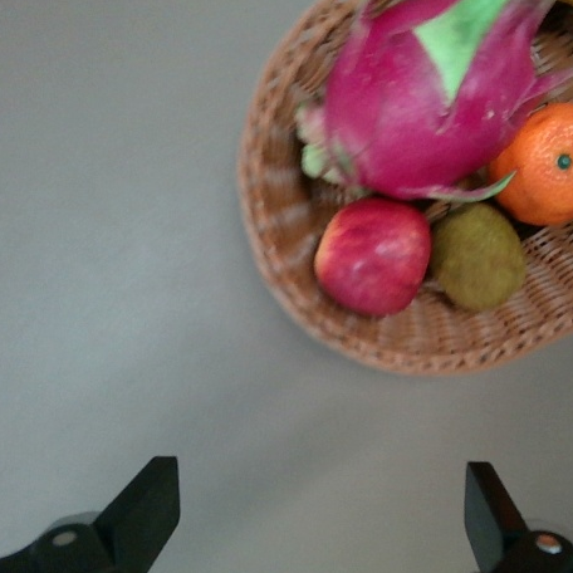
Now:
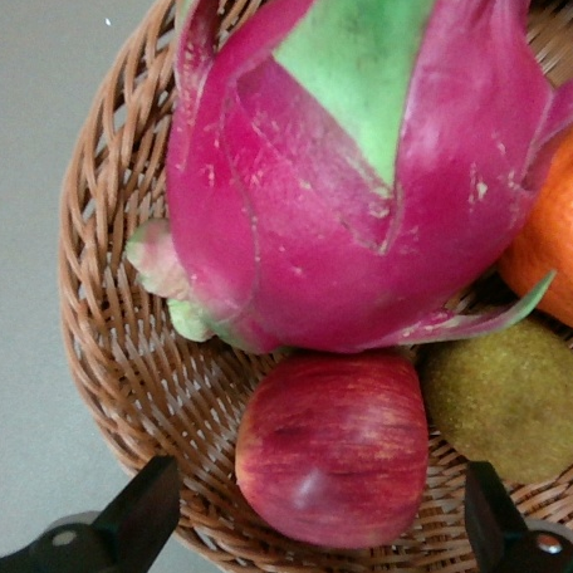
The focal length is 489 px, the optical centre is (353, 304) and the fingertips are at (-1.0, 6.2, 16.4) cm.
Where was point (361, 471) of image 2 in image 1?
[393, 258]
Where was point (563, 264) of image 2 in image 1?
[522, 173]
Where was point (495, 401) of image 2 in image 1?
[469, 250]
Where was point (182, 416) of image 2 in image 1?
[289, 225]
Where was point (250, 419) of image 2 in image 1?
[336, 222]
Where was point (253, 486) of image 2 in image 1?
[330, 259]
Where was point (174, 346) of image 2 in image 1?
[291, 181]
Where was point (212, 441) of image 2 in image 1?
[300, 243]
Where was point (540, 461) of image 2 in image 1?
[486, 293]
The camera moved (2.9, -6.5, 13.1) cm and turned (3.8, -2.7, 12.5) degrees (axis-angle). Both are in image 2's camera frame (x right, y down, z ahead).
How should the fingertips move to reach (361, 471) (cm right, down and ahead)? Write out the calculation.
In image 1: (393, 258)
Lens distortion: small
With the camera's turn undone = (393, 258) rotated by (-3.8, 2.7, -12.5) degrees = (408, 280)
Parallax in y = 280 - 471 = -191 px
Pixels from centre = 280 - 304 = -24 px
Depth = (focal length × move down - pixels from centre × move ahead) / parallax = (489 × (-6.5) - (-24) × 13.1) / (-191) = (-3178.5 - (-314.4)) / (-191) = -2864.1 / (-191) = 15.0 cm
Right of the camera = (x - centre x) × depth / focal length = (361 - 353) × 15.0 / 489 = 0.2 cm
Down from the camera = (y - centre y) × depth / focal length = (471 - 304) × 15.0 / 489 = 5.1 cm
Offset = (right, down, depth) - fingertips = (0.2, 5.1, 15.0) - (-1.0, 6.2, 16.4) = (1.2, -1.1, -1.4) cm
Would the fingertips close on that exact spot? maybe
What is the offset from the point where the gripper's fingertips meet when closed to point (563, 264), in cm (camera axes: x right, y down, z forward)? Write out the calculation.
In image 1: (522, 173)
Lens distortion: small
With the camera's turn undone = (522, 173) rotated by (-3.8, 2.7, -12.5) degrees = (516, 170)
Parallax in y = 170 - 264 = -94 px
Pixels from centre = 170 - 304 = -134 px
Depth = (focal length × move down - pixels from centre × move ahead) / parallax = (489 × (-6.5) - (-134) × 13.1) / (-94) = (-3178.5 - (-1755.4)) / (-94) = -1423.1 / (-94) = 15.1 cm
Right of the camera = (x - centre x) × depth / focal length = (563 - 353) × 15.1 / 489 = 6.5 cm
Down from the camera = (y - centre y) × depth / focal length = (264 - 304) × 15.1 / 489 = -1.2 cm
Offset = (right, down, depth) - fingertips = (6.5, -1.2, 15.1) - (-1.0, 6.2, 16.4) = (7.5, -7.4, -1.3) cm
Would the fingertips close on that exact spot? no
